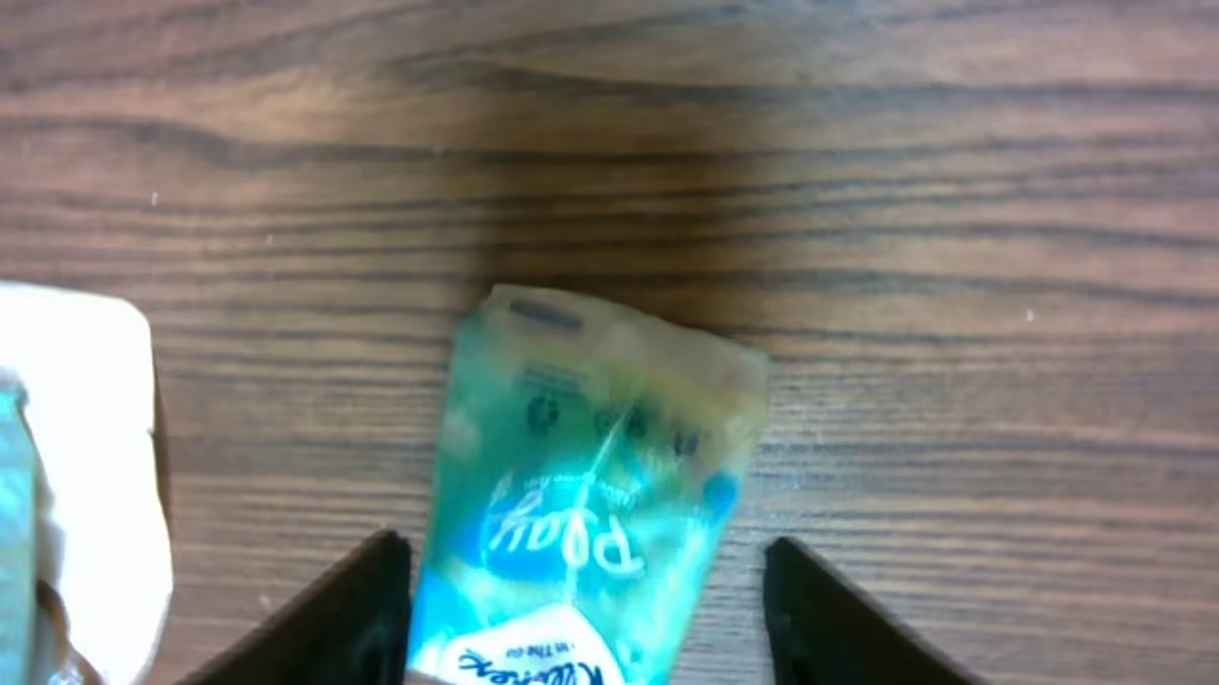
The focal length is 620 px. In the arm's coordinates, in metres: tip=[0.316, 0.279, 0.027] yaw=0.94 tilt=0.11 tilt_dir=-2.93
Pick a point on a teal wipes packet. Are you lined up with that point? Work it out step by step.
Teal wipes packet: at (602, 427)
Spot straight below the gripper: (602, 565)
Error right in the picture ≈ 0.000 m
Error up in the picture ≈ 0.021 m
Picture right, in the arm's axes = (cos(yaw), sin(yaw)) = (cos(0.94), sin(0.94)) = (0.590, 0.808)
Picture up, in the arm's axes = (-sin(yaw), cos(yaw)) = (-0.808, 0.590)
Move = error right × picture right + error up × picture up = 0.000 × (0.590, 0.808) + 0.021 × (-0.808, 0.590) = (-0.017, 0.012) m
New position = tip + move = (0.316, 0.279) + (-0.017, 0.012) = (0.299, 0.291) m
Length of the move = √((-0.017)² + 0.012²) = 0.021 m
Lined up (within 0.02 m)? 0.021 ≥ 0.02, so no
